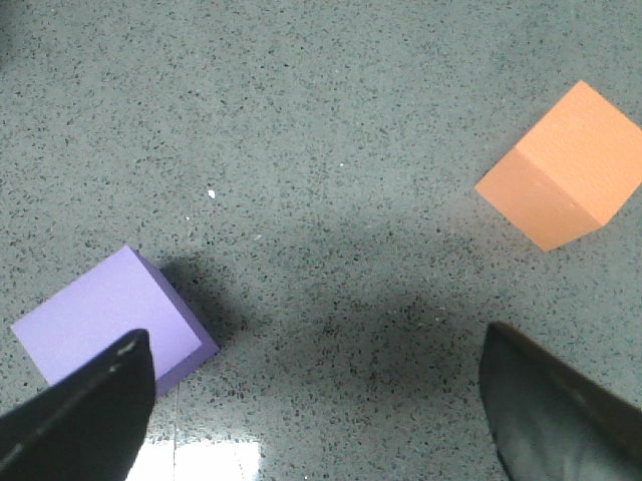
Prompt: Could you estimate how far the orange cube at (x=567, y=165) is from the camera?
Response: about 0.260 m

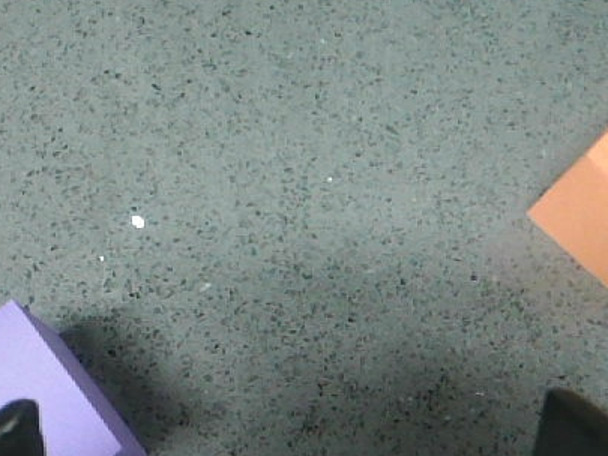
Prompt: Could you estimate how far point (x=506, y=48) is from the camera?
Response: about 0.350 m

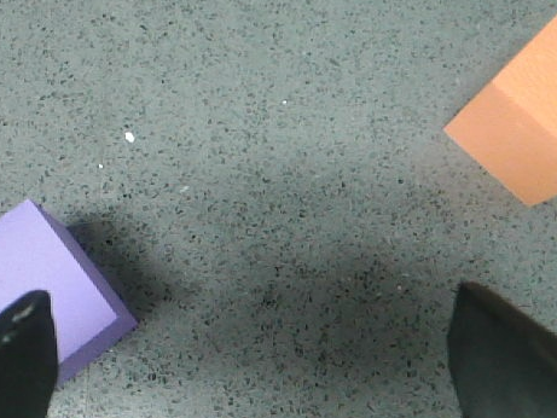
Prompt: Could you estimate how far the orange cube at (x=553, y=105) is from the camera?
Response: about 0.265 m

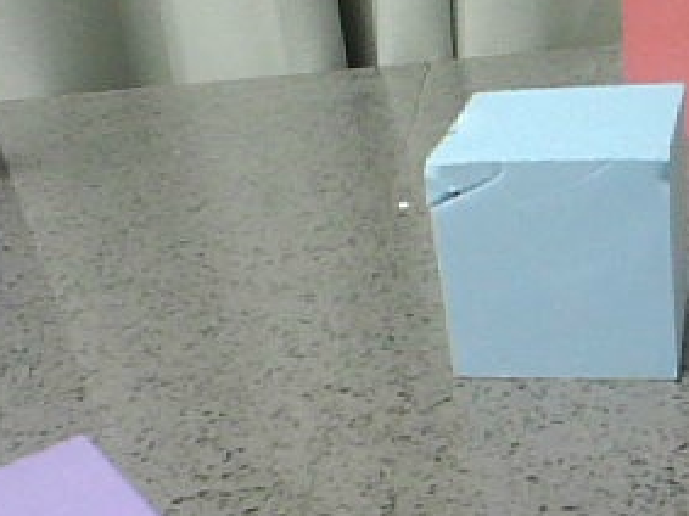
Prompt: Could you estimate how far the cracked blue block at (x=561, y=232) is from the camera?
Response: about 0.294 m

